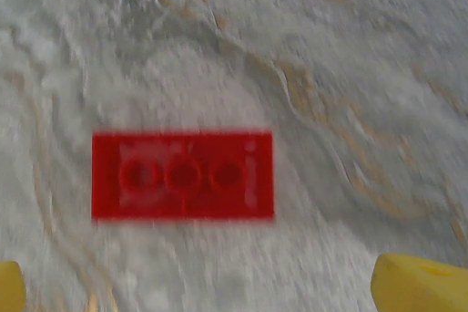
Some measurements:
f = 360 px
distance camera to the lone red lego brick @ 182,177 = 5 inches
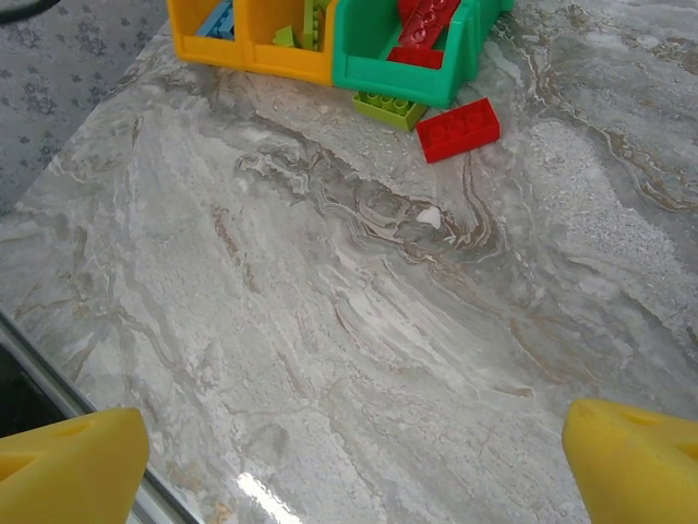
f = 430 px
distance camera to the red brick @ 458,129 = 14 inches
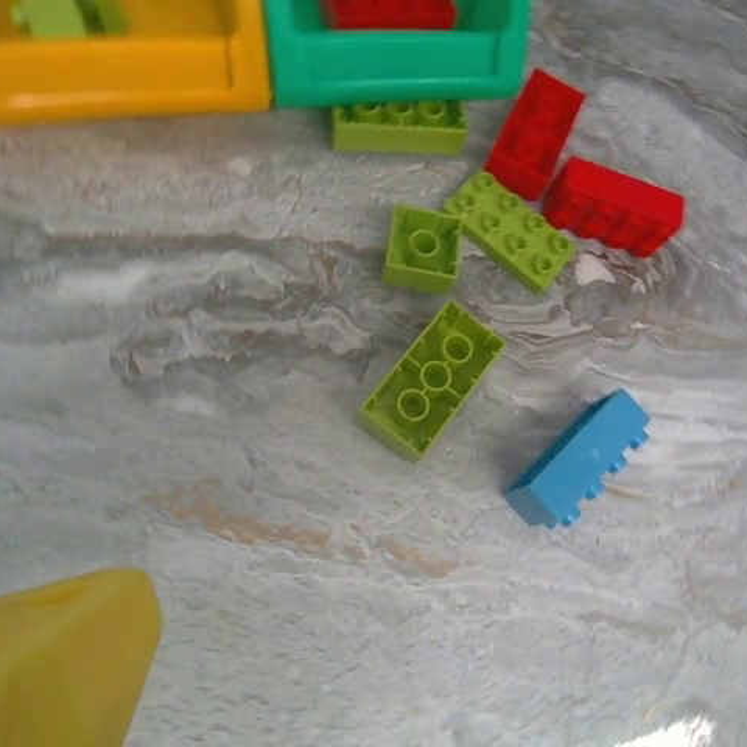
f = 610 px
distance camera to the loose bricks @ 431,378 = 10 inches
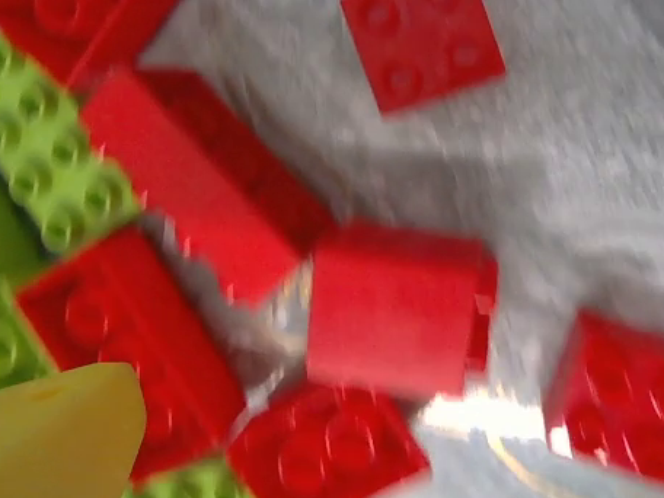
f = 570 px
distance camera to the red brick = 5 inches
